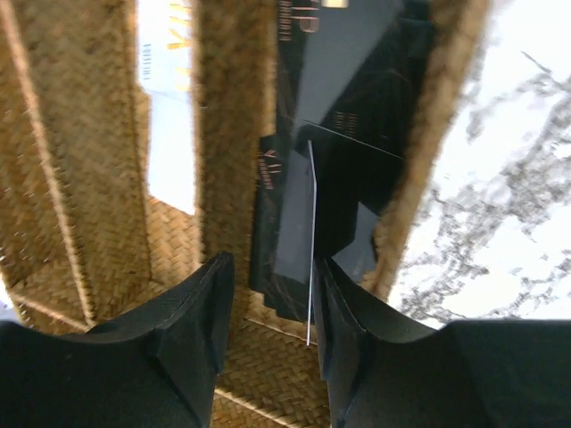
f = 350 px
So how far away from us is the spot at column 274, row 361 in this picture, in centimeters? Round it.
Roughly 23 centimeters.
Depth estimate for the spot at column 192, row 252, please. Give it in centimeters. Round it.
Roughly 25 centimeters.
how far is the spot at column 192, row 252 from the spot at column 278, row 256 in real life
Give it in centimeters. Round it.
Roughly 7 centimeters.
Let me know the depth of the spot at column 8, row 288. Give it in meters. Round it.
Roughly 0.25 meters.
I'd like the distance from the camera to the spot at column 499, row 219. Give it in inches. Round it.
Roughly 6 inches.
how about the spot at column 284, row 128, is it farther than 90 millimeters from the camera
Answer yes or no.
Yes.
